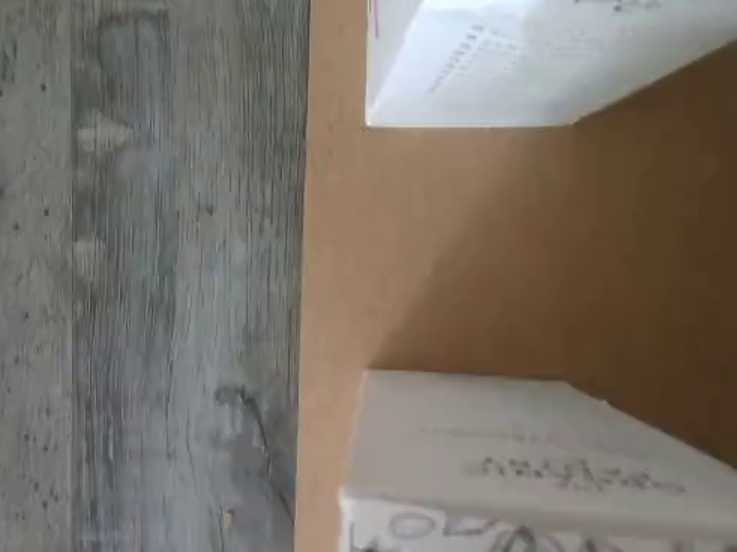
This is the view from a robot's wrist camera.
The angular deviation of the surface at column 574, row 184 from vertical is 86°.
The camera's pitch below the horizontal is 85°.
